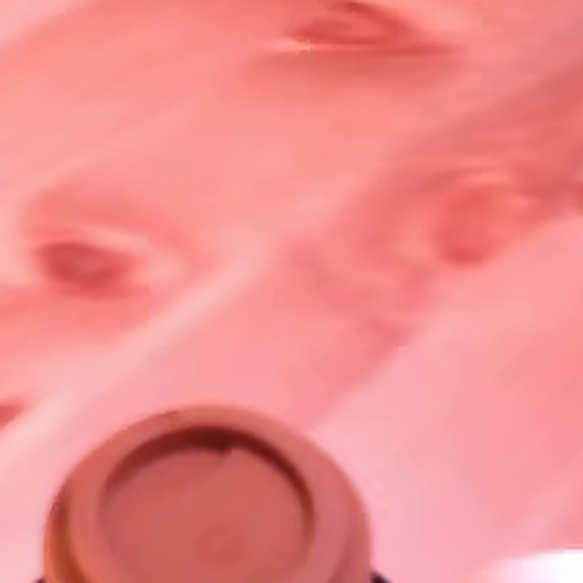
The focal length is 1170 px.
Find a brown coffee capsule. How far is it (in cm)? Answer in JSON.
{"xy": [206, 555], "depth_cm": 10.1}
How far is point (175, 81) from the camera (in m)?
0.329
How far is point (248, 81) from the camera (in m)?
0.334
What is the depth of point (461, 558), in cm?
25.6
